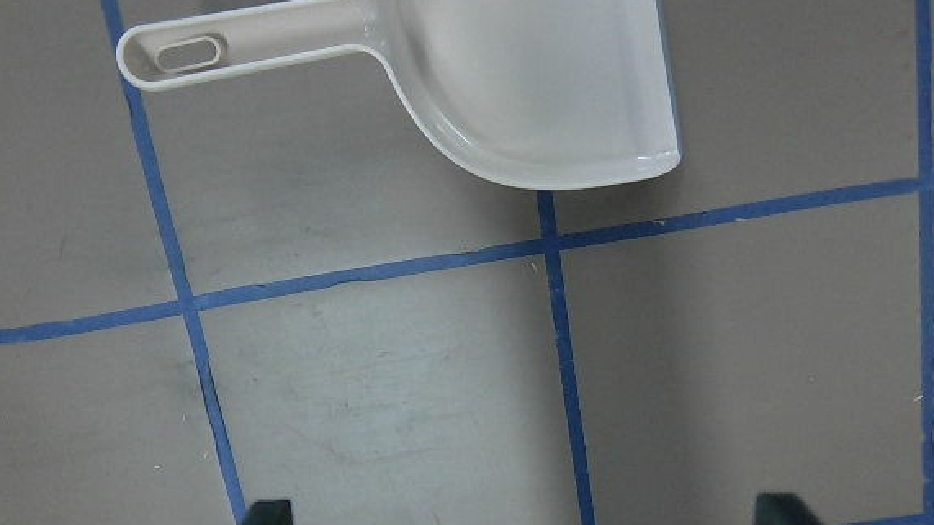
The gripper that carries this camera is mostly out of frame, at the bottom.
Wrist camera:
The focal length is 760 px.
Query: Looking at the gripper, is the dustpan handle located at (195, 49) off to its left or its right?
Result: left
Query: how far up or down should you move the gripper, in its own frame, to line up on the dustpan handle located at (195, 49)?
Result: up: 123 millimetres
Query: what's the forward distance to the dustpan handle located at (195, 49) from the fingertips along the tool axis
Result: ~247 millimetres
